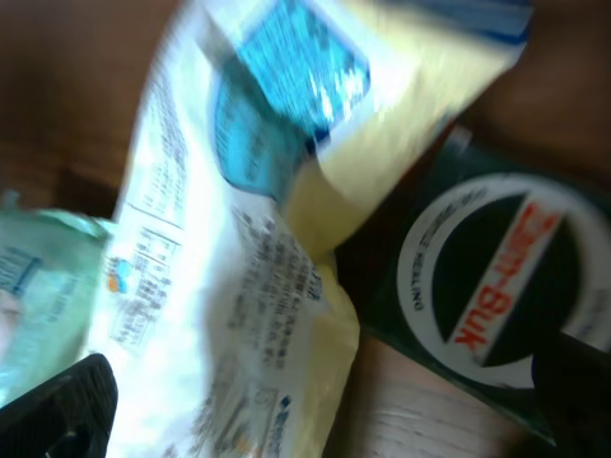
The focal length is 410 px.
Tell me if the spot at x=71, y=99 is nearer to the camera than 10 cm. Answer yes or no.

no

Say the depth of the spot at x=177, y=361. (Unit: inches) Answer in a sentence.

The z-distance from the camera to the spot at x=177, y=361 is 4.7 in.

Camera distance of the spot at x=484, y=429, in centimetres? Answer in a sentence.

The depth of the spot at x=484, y=429 is 12.8 cm.

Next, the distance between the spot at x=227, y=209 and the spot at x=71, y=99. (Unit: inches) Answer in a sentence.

The distance separating the spot at x=227, y=209 and the spot at x=71, y=99 is roughly 6.9 in.

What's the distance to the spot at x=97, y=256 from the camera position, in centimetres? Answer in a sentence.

The depth of the spot at x=97, y=256 is 17.3 cm.

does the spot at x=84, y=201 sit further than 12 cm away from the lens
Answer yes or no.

yes

